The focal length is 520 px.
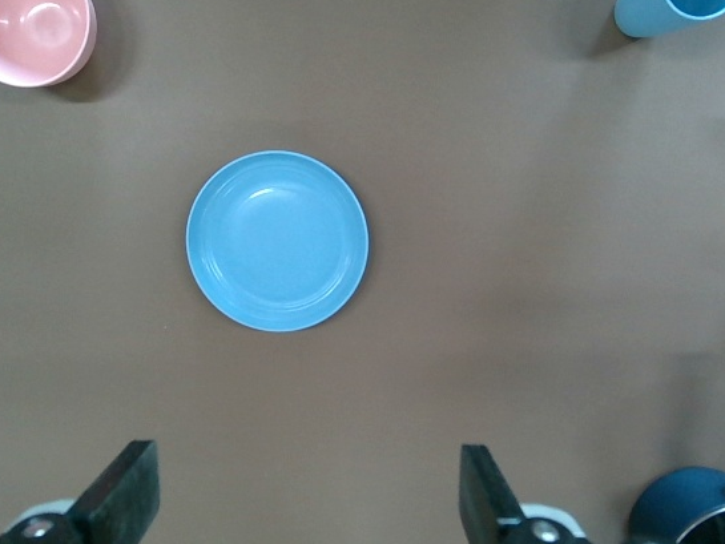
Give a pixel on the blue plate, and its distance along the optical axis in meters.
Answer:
(278,240), 0.576 meters

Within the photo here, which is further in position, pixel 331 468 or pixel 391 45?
pixel 331 468

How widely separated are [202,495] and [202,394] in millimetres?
134

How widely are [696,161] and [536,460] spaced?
0.393 meters

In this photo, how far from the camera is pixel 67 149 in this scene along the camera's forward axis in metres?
0.559

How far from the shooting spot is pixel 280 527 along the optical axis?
0.643m

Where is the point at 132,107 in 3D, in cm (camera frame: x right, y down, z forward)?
(-25.2, -18.1, 55.3)

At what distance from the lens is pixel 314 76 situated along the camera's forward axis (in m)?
0.552

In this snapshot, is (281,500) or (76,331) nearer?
(76,331)

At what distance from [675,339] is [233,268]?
522mm

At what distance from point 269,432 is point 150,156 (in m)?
0.351

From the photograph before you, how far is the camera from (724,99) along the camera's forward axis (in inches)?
22.37

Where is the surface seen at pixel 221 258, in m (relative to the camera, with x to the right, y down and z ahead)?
(-0.159, -0.015, 0.576)

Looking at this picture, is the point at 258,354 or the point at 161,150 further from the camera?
the point at 258,354

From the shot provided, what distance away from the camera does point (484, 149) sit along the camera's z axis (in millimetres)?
570

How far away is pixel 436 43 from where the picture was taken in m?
0.550

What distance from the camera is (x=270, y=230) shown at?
0.574 m

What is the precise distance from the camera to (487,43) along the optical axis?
1.809 ft
